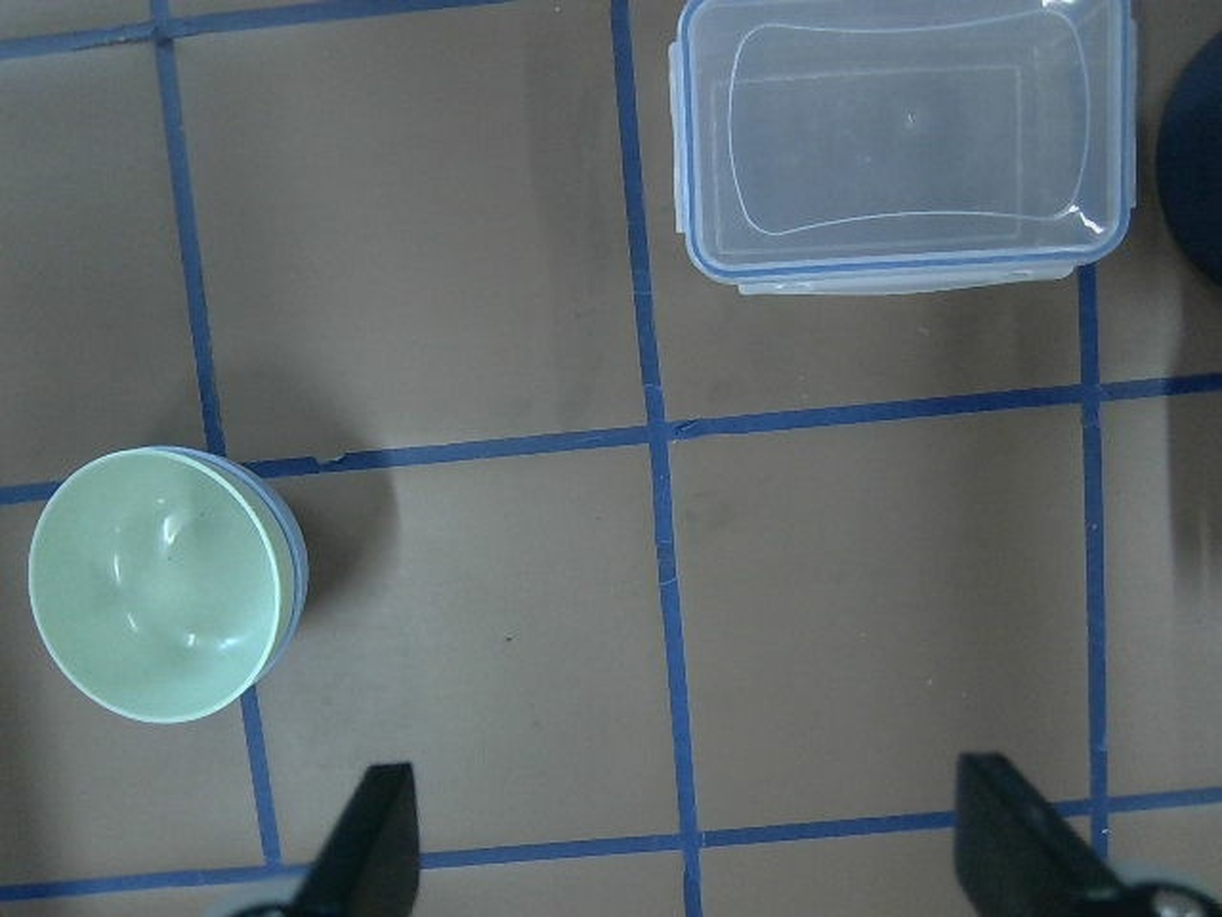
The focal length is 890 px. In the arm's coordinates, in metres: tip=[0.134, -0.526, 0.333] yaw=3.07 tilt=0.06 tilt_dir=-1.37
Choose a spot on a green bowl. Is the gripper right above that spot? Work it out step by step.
Green bowl: at (163, 600)
Where the gripper would land: (648, 530)
Offset right in the image: about -0.269 m
Offset up in the image: about -0.033 m
Image right, in the arm's axes = (cos(yaw), sin(yaw)) = (cos(3.07), sin(3.07)) = (-0.997, 0.072)
Image up, in the arm's axes = (-sin(yaw), cos(yaw)) = (-0.072, -0.997)
Move = offset right * image right + offset up * image up = -0.269 * (-0.997, 0.072) + (-0.033) * (-0.072, -0.997) = (0.271, 0.014) m
Target = tip + move = (0.134, -0.526) + (0.271, 0.014) = (0.405, -0.512) m
Length of the move = sqrt(0.271^2 + 0.014^2) = 0.271 m
Lined up (within 0.02 m)? 0.271 >= 0.02, so no
